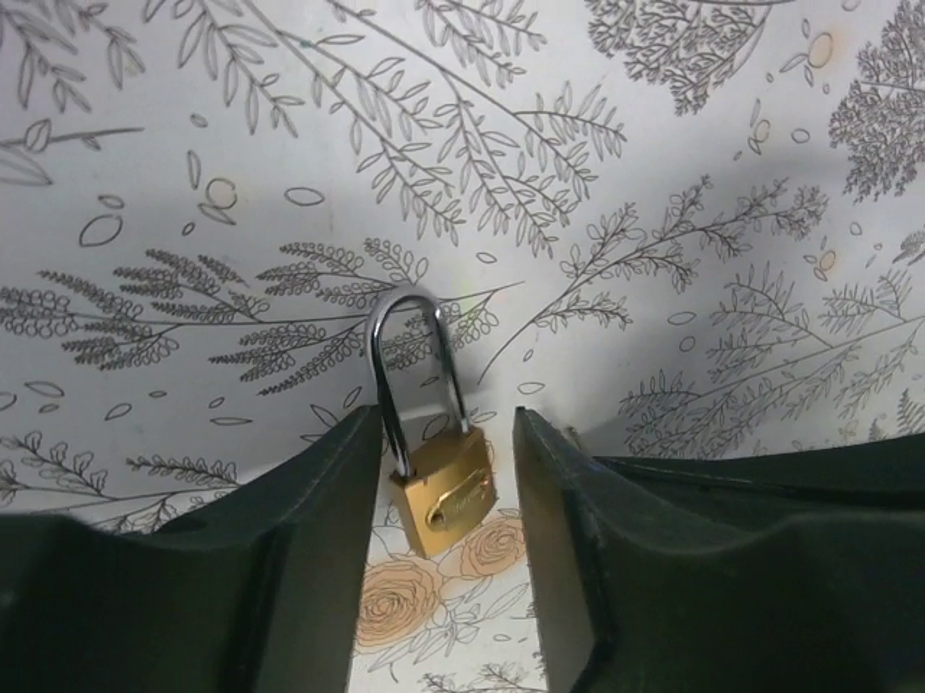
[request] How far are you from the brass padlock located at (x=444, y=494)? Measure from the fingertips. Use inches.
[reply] 0.9
